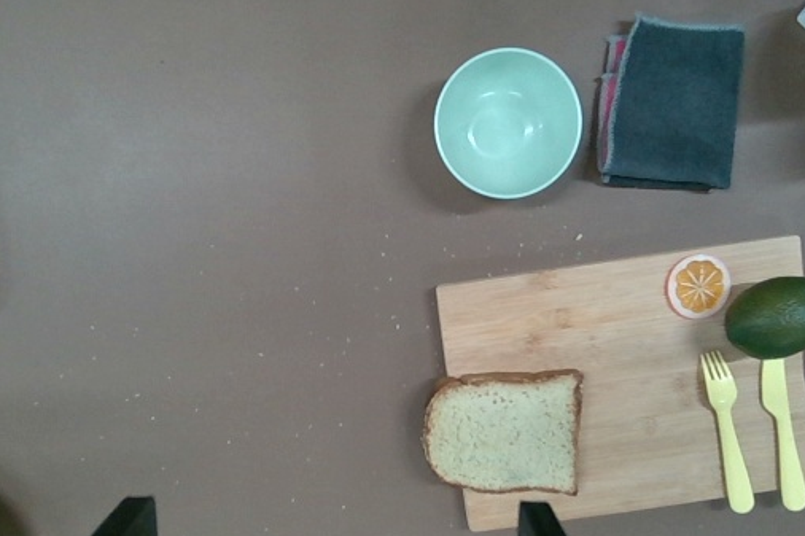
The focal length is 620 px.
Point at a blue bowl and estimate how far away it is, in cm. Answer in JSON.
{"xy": [509, 107], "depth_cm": 52.7}
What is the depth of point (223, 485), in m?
0.598
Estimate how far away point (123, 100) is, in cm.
55.4
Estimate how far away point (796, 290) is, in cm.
49.5
